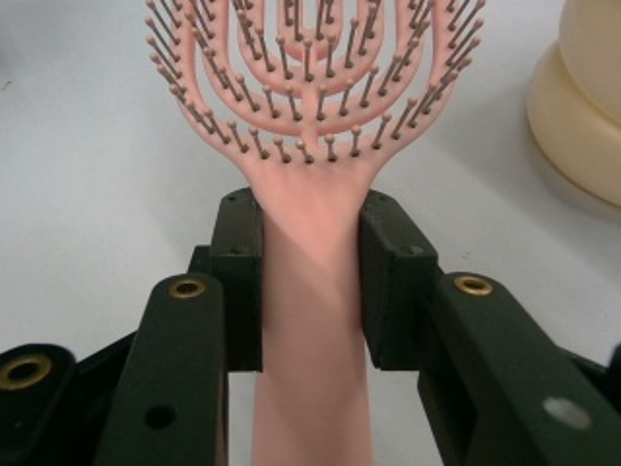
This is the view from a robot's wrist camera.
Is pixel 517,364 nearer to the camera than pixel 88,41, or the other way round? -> Pixel 517,364.
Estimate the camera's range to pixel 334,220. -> 84 mm.
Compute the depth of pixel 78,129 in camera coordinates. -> 218 mm.
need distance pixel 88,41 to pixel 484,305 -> 287 mm.
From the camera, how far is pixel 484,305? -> 69 mm.
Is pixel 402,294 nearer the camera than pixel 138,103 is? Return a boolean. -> True
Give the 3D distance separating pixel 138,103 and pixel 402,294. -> 202 mm.
